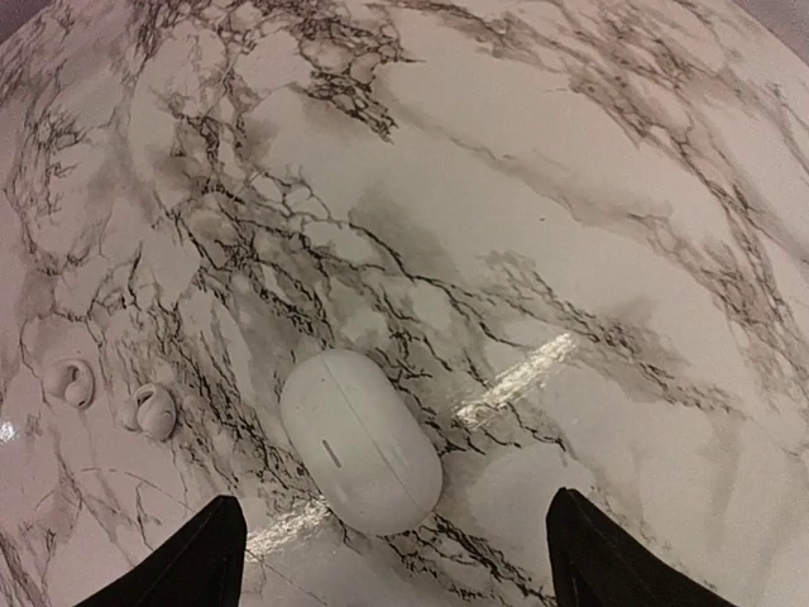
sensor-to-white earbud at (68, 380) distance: 6.8 inches.
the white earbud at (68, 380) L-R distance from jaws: 6.3 inches to the left.
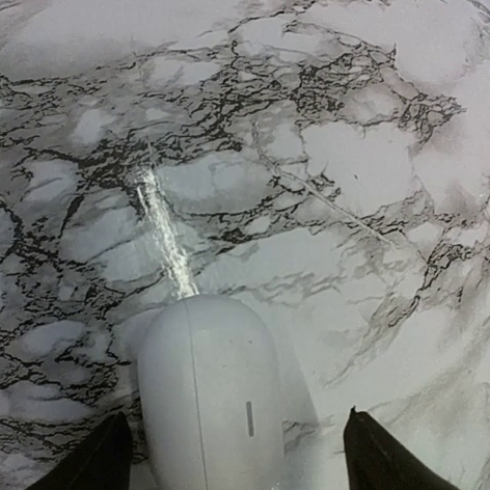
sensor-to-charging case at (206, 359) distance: 3.4 inches.
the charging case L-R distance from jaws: 0.3 inches to the left.
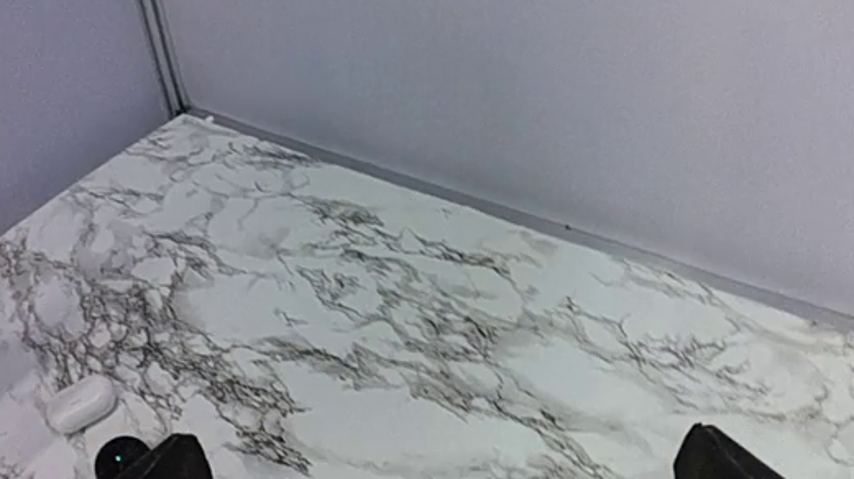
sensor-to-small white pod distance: 14.5 inches.
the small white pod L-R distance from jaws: 11.4 inches to the left.
